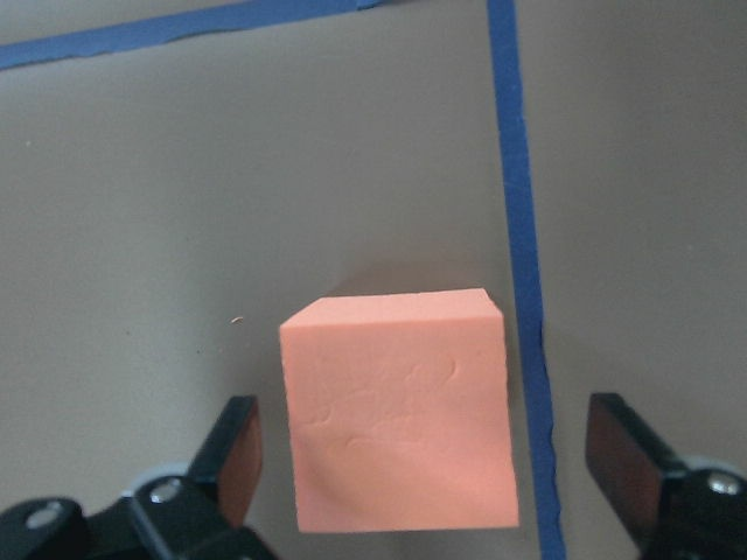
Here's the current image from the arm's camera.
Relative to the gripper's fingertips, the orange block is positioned 1 cm left, 1 cm up and 1 cm back.
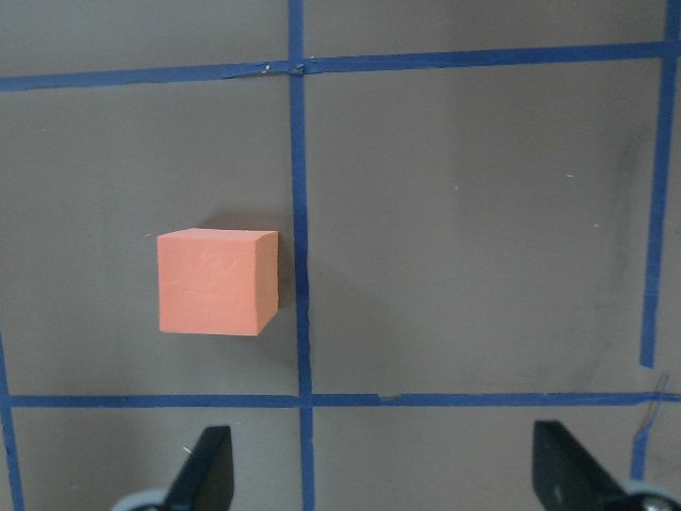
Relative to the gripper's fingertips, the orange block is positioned 9 cm left, 3 cm up and 13 cm forward.
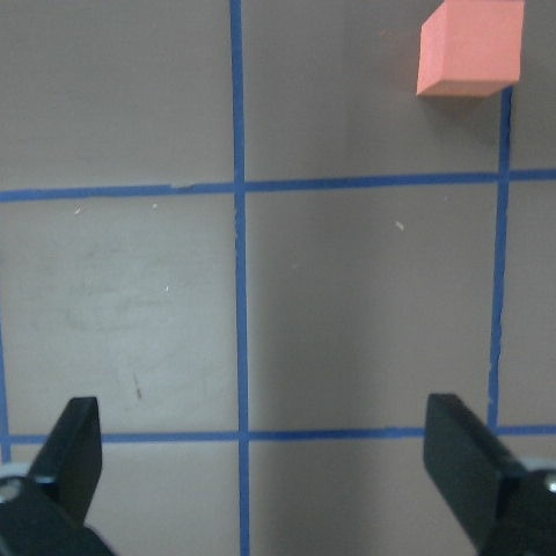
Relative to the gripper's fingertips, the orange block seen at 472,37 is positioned 18 cm right, 17 cm up and 31 cm forward.
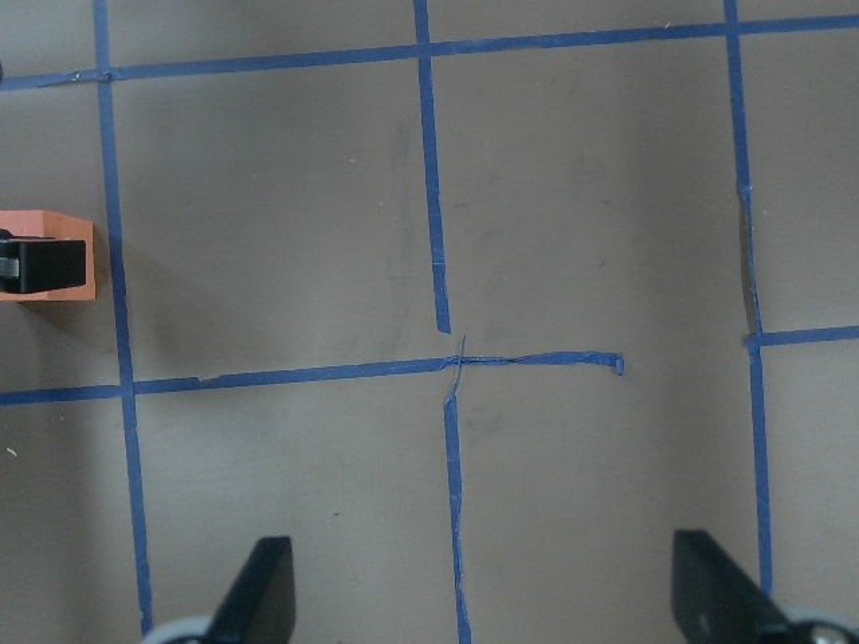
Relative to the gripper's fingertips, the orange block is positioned 28 cm left, 10 cm up and 25 cm forward.
